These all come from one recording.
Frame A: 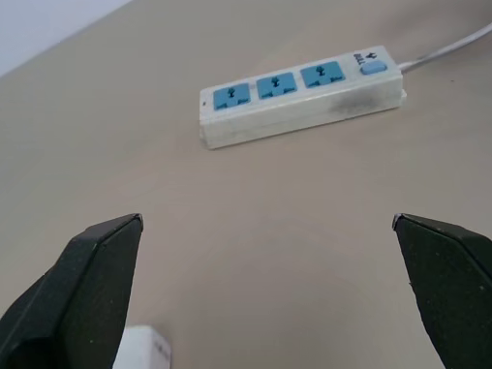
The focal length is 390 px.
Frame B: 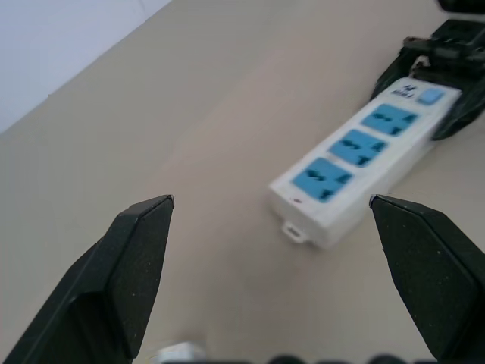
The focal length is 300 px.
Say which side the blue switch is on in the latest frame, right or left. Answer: right
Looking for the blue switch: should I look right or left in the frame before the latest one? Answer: right
